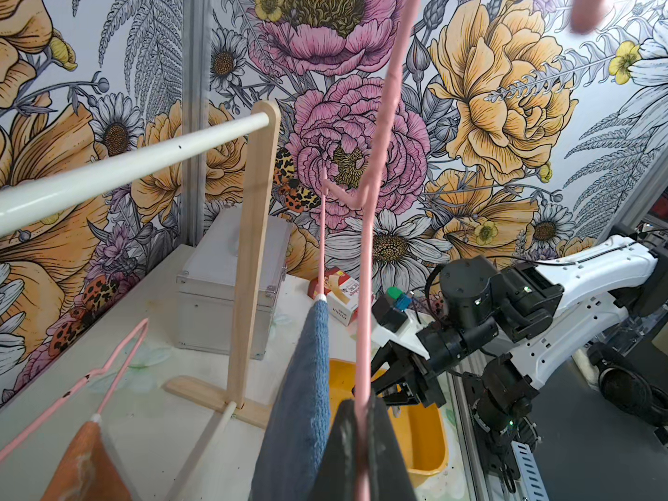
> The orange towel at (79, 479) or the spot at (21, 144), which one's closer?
the orange towel at (79, 479)
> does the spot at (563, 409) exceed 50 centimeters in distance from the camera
yes
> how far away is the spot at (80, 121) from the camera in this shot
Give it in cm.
49.1 centimeters
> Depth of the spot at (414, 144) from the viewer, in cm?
70.3 centimeters
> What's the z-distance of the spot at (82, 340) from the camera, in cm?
59.9 centimeters
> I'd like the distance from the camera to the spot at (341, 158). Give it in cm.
74.7 centimeters
